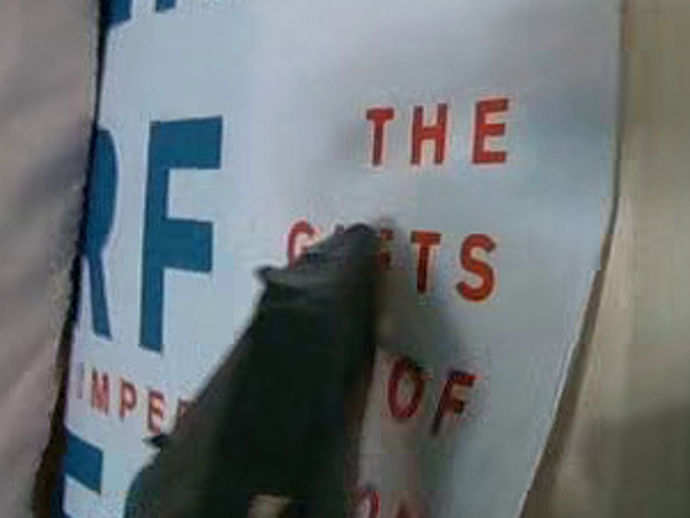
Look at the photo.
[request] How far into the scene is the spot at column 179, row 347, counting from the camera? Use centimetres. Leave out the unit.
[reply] 17.0
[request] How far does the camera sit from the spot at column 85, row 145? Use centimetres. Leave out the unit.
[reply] 21.3
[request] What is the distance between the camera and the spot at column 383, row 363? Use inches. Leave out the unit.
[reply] 4.4
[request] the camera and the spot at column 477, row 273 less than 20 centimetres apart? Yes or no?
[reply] Yes
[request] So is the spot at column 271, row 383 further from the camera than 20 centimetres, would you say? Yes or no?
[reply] No
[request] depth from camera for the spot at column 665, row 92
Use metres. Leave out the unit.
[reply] 0.089
